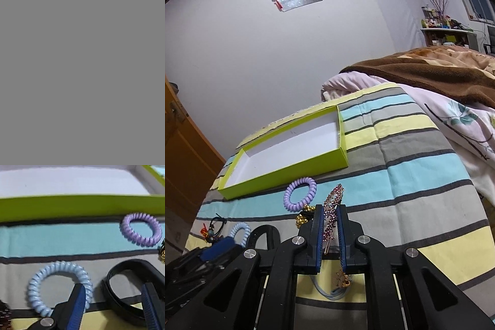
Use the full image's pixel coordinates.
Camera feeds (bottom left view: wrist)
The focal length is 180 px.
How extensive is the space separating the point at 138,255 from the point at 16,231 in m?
0.131

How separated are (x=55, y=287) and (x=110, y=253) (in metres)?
0.066

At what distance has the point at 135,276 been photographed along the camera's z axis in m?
0.162

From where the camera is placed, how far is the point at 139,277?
160 millimetres

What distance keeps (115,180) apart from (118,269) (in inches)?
7.22

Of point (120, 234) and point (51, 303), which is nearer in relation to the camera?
point (51, 303)

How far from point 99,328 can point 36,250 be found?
0.305 feet

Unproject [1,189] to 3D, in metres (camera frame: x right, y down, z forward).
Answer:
(-0.122, -0.083, 0.233)

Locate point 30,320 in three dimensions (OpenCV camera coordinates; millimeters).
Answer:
(-41, 55, 125)

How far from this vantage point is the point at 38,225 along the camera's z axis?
192mm

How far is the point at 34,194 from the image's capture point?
0.230 m

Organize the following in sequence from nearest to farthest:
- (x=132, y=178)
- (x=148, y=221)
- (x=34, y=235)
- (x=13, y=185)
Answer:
(x=34, y=235) < (x=148, y=221) < (x=13, y=185) < (x=132, y=178)

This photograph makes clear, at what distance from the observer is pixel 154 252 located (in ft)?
0.606

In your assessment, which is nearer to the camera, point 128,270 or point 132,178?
point 128,270

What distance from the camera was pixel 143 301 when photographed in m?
0.108

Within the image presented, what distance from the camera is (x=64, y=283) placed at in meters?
0.150

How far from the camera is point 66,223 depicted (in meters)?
0.199

